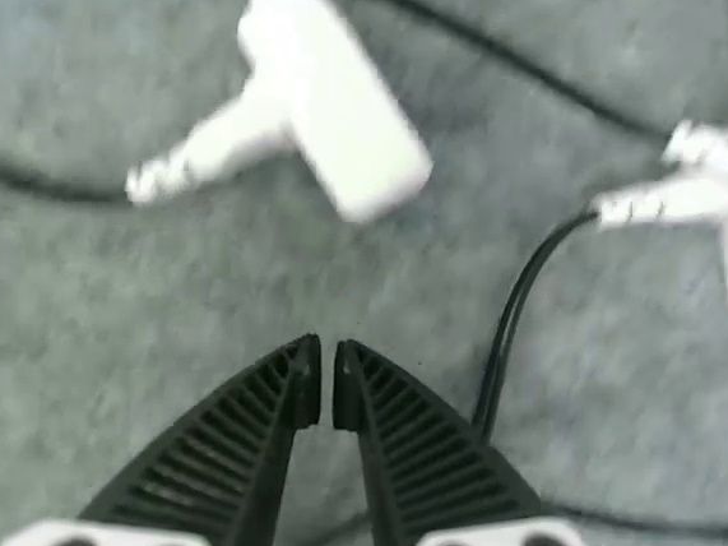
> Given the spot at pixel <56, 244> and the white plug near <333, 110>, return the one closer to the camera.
The white plug near <333, 110>
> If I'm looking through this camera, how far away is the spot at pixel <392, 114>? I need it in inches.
4.4 inches
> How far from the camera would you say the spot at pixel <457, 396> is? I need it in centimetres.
14.3 centimetres
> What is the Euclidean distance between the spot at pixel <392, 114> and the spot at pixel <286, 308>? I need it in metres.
0.054 metres
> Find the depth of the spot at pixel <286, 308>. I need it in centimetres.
14.0 centimetres
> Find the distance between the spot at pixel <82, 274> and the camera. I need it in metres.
0.135 metres
